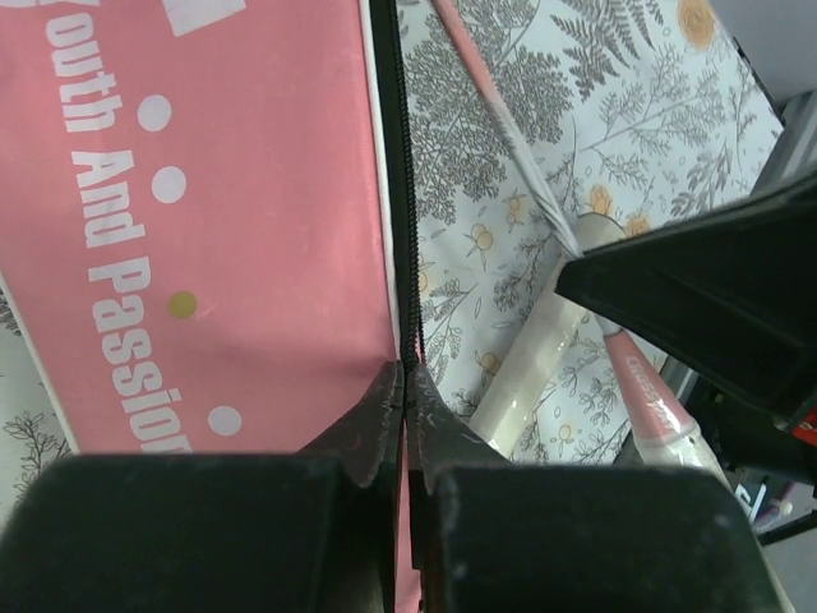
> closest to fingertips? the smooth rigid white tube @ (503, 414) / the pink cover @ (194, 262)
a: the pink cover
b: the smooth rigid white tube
a: the pink cover
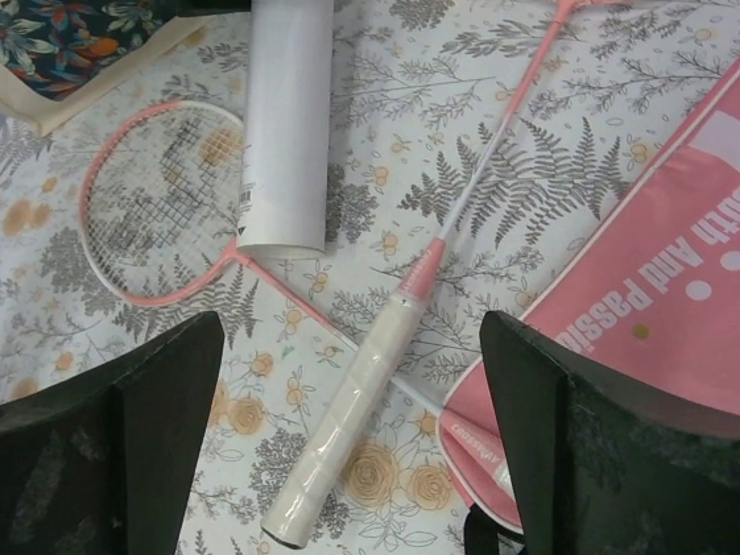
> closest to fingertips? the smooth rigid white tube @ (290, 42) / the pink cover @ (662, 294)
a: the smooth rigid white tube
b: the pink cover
b: the pink cover
